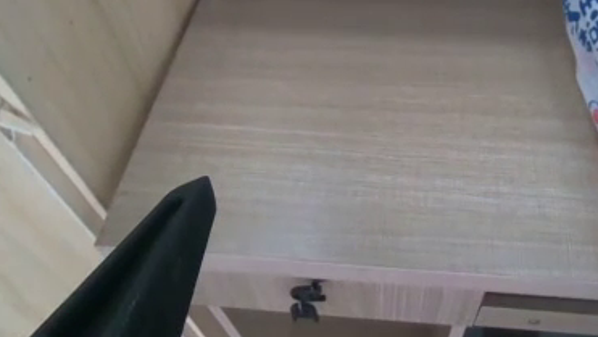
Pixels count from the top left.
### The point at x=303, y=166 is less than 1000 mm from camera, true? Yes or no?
yes

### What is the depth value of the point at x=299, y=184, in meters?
0.410 m

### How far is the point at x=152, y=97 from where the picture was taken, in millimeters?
503 mm

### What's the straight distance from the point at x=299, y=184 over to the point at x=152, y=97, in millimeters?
176 mm

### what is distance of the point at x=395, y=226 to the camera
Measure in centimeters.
37.7 cm

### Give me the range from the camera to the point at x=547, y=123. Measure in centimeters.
42.3 cm

